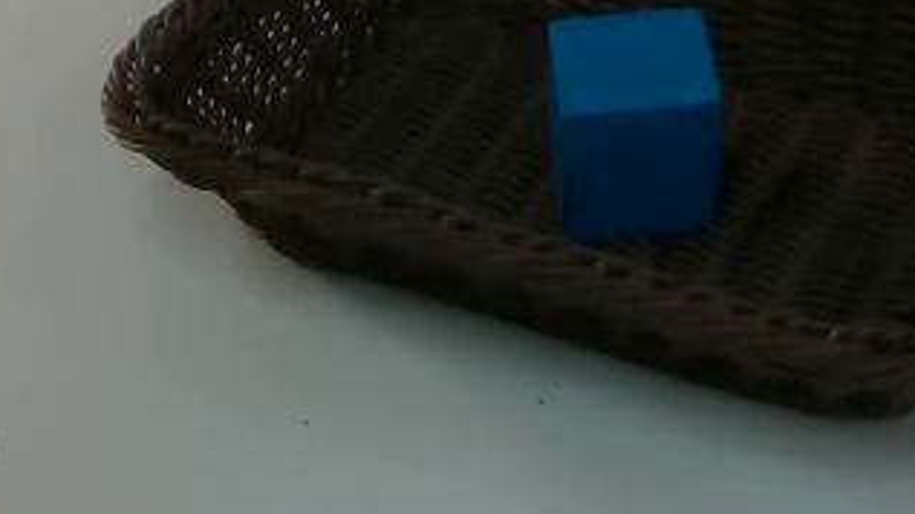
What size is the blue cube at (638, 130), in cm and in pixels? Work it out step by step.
True size ~ 6.8 cm
Opposite edges: (633, 14), (644, 236)
Size in the image = sqrt((644 - 633)**2 + (236 - 14)**2) = 222 px
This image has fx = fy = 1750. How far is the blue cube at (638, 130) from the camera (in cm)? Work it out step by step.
Distance from the camera = focal length * true size / size in the image = 1750 * 6.8 / 222 = 53.6 cm
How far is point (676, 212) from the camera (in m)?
0.56
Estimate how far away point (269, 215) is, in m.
0.56
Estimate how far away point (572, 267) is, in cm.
49.1
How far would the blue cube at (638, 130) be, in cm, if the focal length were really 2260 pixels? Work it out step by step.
Distance from the camera = focal length * true size / size in the image = 2260 * 6.8 / 222 = 69.2 cm
